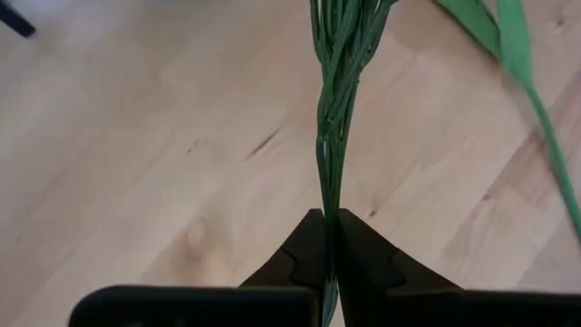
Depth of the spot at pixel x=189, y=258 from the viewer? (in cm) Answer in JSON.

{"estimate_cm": 21.0}

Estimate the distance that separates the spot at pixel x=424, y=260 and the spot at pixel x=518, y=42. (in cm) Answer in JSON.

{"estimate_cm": 17.2}

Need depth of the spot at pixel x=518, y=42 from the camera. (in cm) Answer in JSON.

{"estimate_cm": 22.7}

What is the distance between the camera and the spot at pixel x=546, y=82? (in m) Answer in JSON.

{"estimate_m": 0.228}

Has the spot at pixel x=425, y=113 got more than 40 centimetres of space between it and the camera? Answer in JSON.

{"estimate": false}

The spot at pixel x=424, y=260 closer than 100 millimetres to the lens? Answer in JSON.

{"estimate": false}

